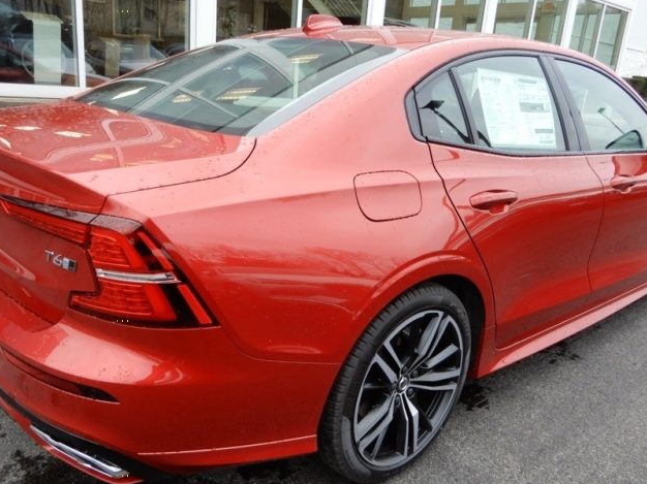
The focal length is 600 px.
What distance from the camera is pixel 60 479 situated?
208cm

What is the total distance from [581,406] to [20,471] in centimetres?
241

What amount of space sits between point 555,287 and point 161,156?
192cm

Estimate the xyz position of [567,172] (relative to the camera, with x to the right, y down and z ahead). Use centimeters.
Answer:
(111, -31, 274)

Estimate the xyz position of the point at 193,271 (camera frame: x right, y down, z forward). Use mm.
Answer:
(-334, 78, 1545)

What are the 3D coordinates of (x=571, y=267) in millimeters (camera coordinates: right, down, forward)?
(1172, 123, 2843)

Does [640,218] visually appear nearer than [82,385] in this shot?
No

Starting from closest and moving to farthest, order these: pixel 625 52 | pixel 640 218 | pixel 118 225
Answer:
pixel 118 225
pixel 640 218
pixel 625 52

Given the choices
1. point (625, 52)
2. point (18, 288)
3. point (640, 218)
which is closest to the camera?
point (18, 288)

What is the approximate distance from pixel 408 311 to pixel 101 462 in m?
1.06

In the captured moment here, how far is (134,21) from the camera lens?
10.00m

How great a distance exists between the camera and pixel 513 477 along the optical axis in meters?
2.29

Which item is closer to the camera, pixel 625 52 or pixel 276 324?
pixel 276 324

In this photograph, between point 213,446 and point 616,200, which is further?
point 616,200

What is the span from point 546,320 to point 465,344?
2.16 ft

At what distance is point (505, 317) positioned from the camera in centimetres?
253

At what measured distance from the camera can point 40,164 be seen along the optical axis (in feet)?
5.44

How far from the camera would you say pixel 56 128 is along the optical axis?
2.02m

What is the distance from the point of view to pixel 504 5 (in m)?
16.5

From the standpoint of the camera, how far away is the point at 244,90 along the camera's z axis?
2.30 m

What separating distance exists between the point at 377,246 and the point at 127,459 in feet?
3.15

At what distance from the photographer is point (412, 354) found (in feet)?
7.21

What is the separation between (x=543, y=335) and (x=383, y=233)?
1.32 metres
